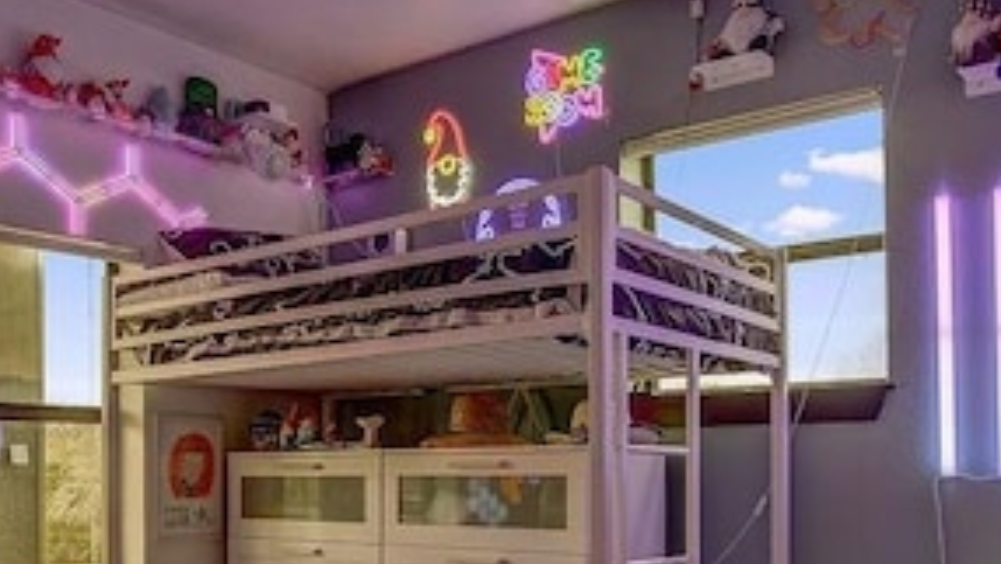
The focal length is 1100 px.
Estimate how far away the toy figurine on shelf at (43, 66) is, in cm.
343.4
